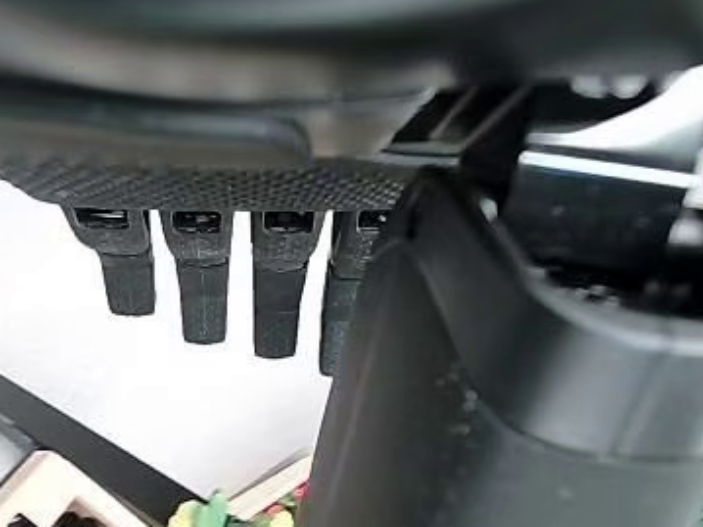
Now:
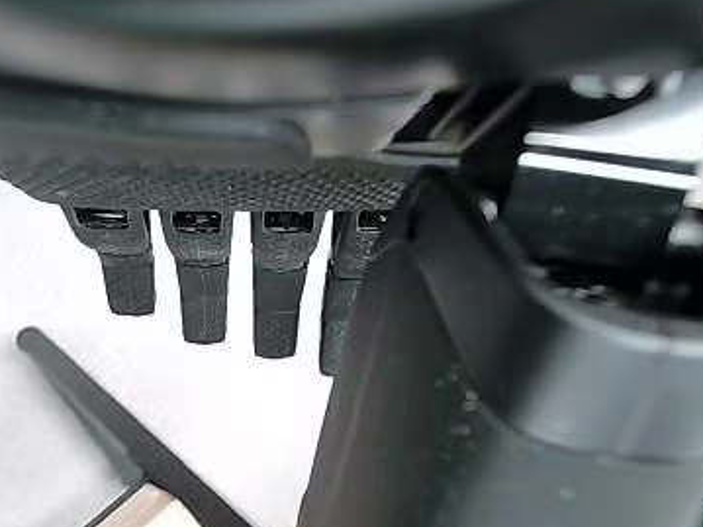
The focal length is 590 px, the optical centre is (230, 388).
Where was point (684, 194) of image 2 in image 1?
on the gripper
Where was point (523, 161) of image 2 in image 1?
on the gripper
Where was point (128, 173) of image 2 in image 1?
on the gripper
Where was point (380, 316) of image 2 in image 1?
on the gripper
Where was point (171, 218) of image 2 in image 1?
on the gripper
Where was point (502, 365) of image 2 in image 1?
on the gripper
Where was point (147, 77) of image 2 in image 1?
on the gripper
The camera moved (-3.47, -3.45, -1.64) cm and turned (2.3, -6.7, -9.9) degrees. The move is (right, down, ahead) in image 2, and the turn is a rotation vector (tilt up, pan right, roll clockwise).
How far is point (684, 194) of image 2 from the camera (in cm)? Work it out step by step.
Same point in image 1: it moves with the camera, so can't triangulate
Estimated depth ≈ 5.3 cm
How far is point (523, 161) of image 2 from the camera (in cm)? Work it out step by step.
Same point in image 1: it moves with the camera, so can't triangulate
Estimated depth ≈ 5.4 cm
